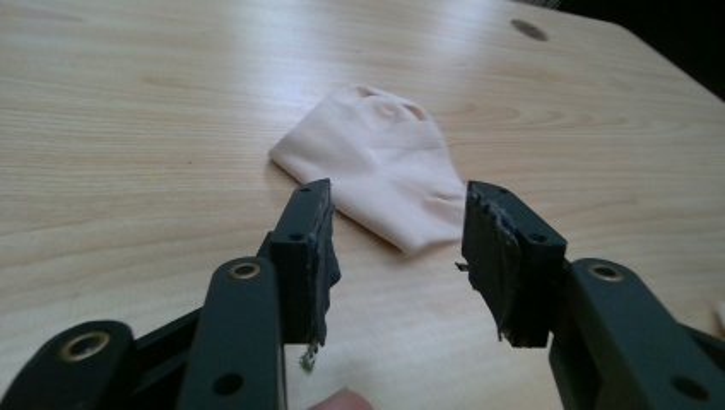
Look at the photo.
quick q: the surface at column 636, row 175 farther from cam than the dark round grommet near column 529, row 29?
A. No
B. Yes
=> A
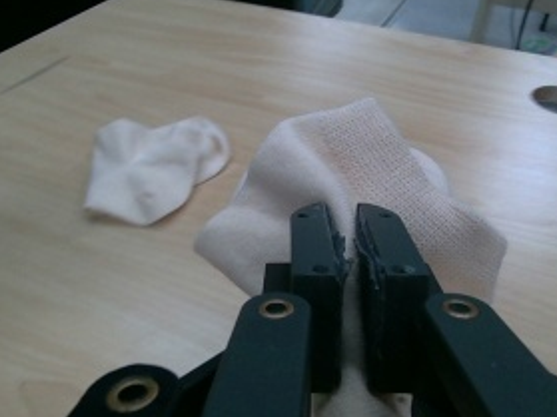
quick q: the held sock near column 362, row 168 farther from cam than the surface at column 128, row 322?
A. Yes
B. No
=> B
